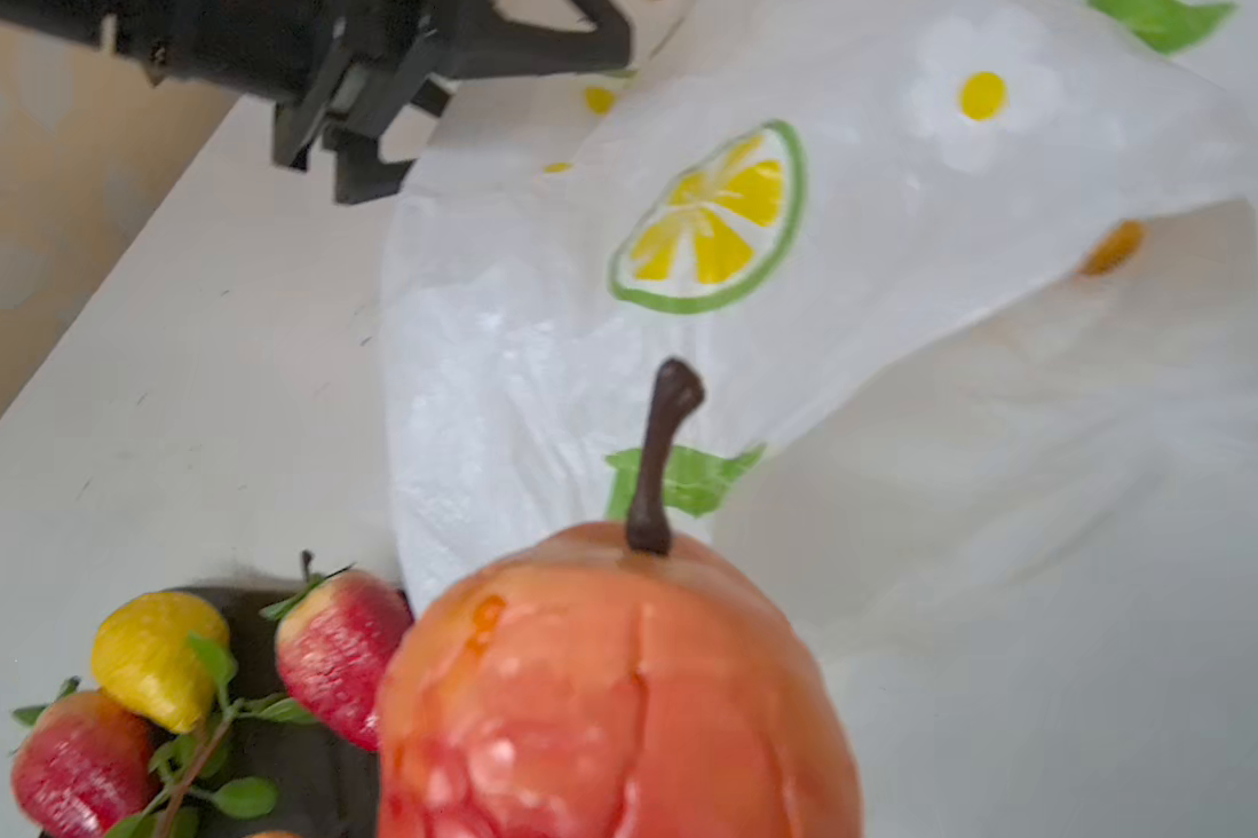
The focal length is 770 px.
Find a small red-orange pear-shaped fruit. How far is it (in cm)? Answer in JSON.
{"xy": [617, 832], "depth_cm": 6.2}
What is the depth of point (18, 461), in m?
0.555
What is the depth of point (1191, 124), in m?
0.210
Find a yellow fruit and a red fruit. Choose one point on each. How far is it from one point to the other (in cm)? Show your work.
Yellow fruit: pixel (151, 676), depth ~ 33.8 cm
Red fruit: pixel (82, 780), depth ~ 32.7 cm
Difference in the image plane ~ 4.5 cm
Depth difference = 33.8 - 32.7 = 1.1 cm
Distance = sqrt(difference in the image plane**2 + depth difference**2) = sqrt(4.5**2 + 1.1**2) = 4.6 cm
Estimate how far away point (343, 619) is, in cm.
31.2
